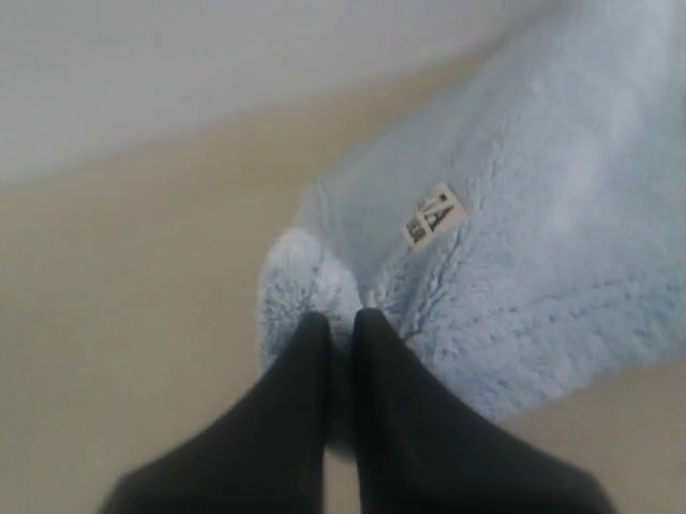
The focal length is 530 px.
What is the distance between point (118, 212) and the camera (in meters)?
0.512

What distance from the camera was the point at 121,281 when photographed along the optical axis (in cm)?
47.4

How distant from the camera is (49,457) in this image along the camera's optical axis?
41.4cm

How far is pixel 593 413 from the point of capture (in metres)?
0.327

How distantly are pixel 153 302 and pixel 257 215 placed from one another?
0.116 m

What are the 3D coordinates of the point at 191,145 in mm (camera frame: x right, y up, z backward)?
(-150, 88, -530)

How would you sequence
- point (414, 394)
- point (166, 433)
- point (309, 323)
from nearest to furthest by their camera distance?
1. point (414, 394)
2. point (309, 323)
3. point (166, 433)

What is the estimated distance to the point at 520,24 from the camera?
0.488 m

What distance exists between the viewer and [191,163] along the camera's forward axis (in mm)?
519

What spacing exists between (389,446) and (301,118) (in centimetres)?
46.8

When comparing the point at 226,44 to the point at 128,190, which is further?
the point at 128,190

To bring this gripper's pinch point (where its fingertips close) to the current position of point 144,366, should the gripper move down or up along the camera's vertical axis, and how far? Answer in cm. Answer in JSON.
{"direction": "down", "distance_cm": 7.6}

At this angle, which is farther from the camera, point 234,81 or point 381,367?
point 234,81

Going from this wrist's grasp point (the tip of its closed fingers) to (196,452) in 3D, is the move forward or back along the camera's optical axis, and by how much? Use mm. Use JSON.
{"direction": "back", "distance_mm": 57}

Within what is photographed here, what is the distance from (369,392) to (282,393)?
1.6cm

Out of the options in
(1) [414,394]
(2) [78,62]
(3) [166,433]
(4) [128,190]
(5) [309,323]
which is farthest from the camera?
(4) [128,190]

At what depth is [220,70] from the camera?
1.590ft

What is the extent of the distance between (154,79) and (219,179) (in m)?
0.105

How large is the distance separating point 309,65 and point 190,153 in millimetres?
146

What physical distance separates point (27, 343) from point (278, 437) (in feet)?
1.599

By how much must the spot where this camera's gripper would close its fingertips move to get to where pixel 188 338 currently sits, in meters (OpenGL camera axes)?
(-0.126, -0.054, -0.311)

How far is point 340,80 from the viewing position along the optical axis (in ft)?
1.710

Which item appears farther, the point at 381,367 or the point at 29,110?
the point at 29,110

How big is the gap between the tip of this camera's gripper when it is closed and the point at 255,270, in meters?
0.332

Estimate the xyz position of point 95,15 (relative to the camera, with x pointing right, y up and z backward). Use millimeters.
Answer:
(-190, 169, -413)

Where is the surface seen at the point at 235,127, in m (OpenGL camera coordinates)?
(-0.105, 0.105, -0.526)

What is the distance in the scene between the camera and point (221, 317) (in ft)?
1.416
